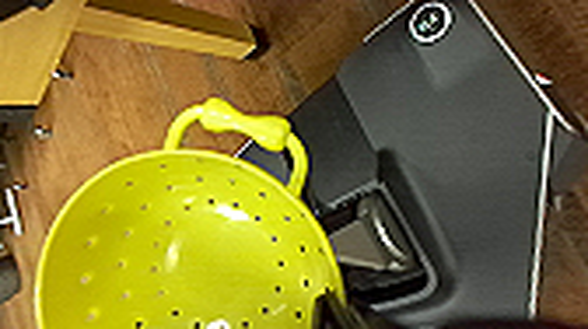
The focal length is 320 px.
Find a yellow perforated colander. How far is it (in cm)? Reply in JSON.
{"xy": [187, 246], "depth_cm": 14.9}
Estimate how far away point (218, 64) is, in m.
1.159
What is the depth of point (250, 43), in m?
0.922
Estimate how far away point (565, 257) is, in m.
0.610
